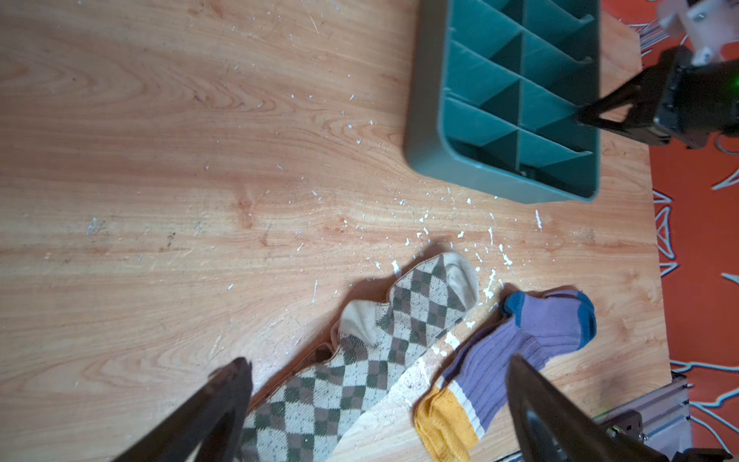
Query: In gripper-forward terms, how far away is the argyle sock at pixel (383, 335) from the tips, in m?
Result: Close to 0.120m.
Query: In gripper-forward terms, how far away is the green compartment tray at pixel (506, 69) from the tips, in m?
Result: Close to 0.270m.
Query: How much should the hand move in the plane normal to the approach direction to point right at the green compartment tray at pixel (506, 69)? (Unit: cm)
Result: It's 15.2cm right and 10.1cm up.
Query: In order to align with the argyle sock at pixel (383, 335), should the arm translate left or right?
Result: For the argyle sock at pixel (383, 335), it's right.
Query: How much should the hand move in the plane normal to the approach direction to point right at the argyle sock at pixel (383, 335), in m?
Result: You'd move 0.011m right and 0.120m down.
